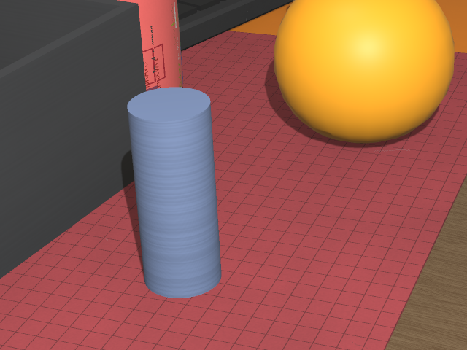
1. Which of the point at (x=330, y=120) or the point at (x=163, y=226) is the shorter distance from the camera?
point at (x=163, y=226)
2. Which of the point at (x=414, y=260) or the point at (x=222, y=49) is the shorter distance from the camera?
point at (x=414, y=260)
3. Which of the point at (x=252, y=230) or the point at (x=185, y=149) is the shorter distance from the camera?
point at (x=185, y=149)
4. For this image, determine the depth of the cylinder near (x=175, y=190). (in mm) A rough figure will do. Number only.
405
